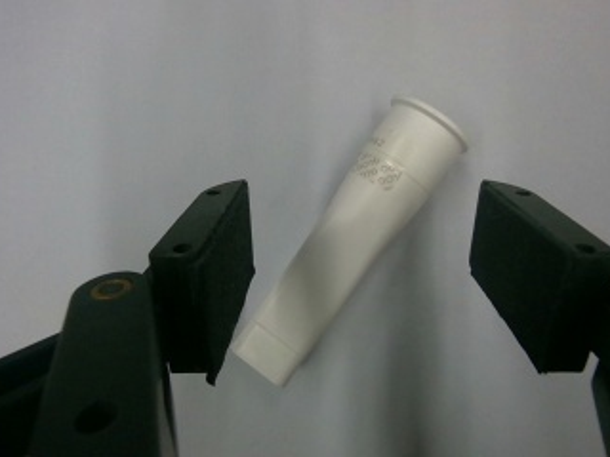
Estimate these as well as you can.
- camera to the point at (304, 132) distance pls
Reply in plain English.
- Looks like 5.5 inches.
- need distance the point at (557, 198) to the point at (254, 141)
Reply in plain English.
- Somewhere around 4.0 inches.
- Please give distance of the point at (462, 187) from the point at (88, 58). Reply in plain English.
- approx 5.5 inches
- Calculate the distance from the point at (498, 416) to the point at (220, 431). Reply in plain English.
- Straight line: 3.7 inches.
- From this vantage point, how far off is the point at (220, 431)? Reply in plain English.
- About 5.7 inches from the camera.
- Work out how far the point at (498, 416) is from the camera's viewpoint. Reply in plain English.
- The camera is 5.0 inches from the point at (498, 416).
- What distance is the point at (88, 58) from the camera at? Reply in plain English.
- Looks like 6.1 inches.
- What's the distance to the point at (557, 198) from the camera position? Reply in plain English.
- Around 4.9 inches.
